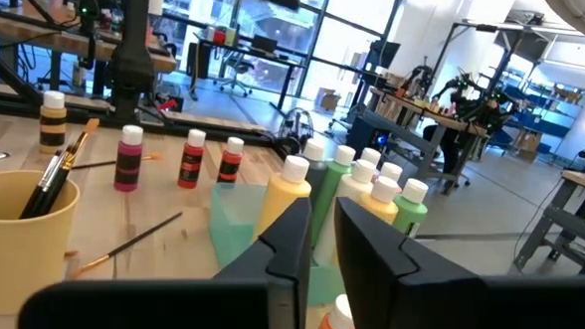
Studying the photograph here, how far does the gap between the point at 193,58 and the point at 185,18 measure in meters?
0.519

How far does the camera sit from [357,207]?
0.097 m

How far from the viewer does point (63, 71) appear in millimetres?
2688

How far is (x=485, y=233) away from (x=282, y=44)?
144.00 inches

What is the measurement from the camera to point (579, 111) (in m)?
4.954

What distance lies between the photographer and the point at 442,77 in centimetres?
472.2

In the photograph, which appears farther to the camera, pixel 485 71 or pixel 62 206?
pixel 485 71

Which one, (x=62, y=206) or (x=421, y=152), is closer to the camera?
(x=62, y=206)

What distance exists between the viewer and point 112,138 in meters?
0.651

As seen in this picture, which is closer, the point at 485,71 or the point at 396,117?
the point at 396,117

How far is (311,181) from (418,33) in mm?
5292

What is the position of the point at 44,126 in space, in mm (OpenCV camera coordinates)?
(-395, -60, 515)

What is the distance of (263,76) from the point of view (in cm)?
497.1

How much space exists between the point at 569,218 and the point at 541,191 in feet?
10.282

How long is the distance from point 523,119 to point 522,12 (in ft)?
5.614

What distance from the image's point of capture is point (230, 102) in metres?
4.290

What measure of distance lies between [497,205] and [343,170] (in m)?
4.104

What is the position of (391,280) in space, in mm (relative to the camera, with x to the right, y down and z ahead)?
(19, 23, 63)

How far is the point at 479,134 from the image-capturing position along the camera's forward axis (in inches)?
128.60

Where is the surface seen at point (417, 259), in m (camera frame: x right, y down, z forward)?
(0.025, 0.019, 0.065)

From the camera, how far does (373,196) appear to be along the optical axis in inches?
15.26

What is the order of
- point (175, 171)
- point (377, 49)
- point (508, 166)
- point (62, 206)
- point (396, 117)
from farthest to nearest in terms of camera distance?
1. point (508, 166)
2. point (377, 49)
3. point (396, 117)
4. point (175, 171)
5. point (62, 206)

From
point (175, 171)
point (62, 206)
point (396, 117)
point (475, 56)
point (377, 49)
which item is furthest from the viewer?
point (475, 56)
